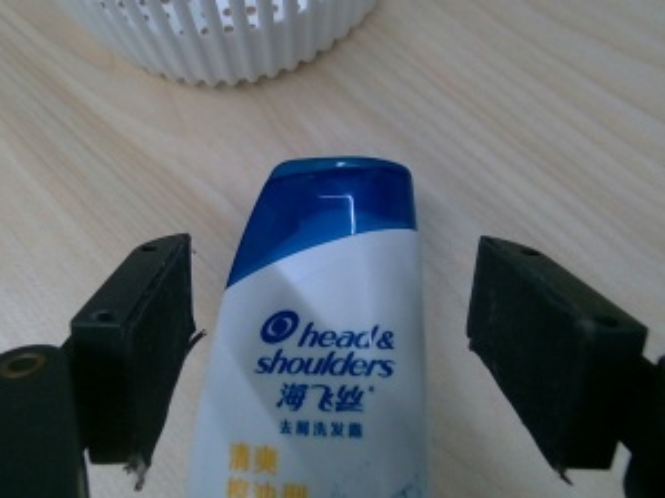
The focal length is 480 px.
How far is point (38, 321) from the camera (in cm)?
15.7
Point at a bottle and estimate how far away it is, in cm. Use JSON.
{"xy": [312, 414], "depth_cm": 10.9}
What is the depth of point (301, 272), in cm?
12.1
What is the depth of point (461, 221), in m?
0.158
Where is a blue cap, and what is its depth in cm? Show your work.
Location: (332, 198)
Opposite edges: (247, 227), (411, 176)
Span in pixels = √((411 − 247)² + (227 − 176)²) = 172 px
True span ≈ 4.8 cm
Depth = focal length × true span / span in pixels = 480 × 4.8 / 172 = 13.4 cm
